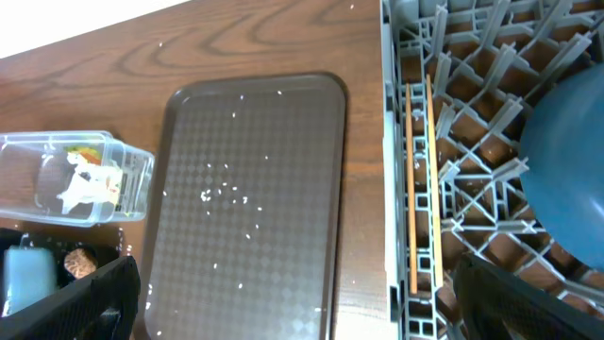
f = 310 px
How much lateral travel brings the tool tip in line with the brown tray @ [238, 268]? Answer: left: 8.5 centimetres
Along the approach axis, how far is the brown tray ahead of the jaws? Answer: 25.2 centimetres
